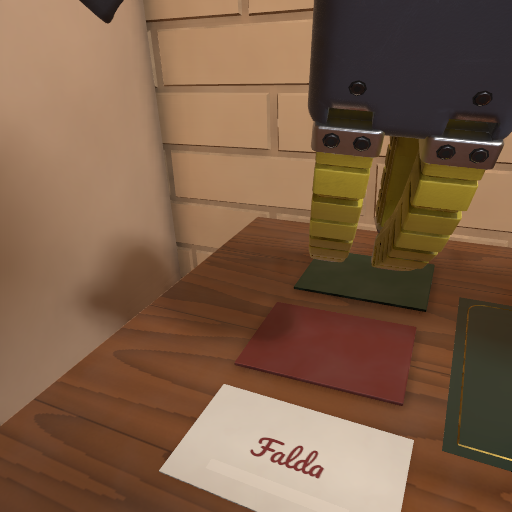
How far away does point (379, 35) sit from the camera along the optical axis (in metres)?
0.097

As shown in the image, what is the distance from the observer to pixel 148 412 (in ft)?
0.959

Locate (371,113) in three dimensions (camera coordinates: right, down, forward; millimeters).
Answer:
(32, -39, 123)

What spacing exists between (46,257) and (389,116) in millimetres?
495

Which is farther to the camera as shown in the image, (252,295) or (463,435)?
(252,295)

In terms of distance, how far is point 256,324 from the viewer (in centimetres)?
37.7

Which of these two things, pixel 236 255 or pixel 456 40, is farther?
pixel 236 255

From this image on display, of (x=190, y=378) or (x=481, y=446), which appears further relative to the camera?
(x=190, y=378)

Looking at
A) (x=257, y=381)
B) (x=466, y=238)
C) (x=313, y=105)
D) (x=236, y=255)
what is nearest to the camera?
(x=313, y=105)

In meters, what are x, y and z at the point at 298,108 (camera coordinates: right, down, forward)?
(0.055, -0.190, 0.576)

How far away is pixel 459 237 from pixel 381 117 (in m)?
0.496

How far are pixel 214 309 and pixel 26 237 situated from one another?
24.5cm

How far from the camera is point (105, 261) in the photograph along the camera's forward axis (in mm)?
611

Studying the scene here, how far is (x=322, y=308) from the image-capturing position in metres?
0.394

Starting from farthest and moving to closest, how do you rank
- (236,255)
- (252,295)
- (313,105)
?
(236,255) → (252,295) → (313,105)

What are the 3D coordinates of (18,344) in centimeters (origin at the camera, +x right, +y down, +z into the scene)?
(-26.8, 10.0, 50.4)

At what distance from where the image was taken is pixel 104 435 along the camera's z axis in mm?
277

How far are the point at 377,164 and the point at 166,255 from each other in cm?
36.7

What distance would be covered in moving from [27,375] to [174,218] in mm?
325

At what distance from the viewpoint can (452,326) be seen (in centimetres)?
36.1

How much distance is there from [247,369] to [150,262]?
1.364 ft

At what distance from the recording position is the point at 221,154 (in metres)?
0.654

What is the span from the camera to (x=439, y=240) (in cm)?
14.8
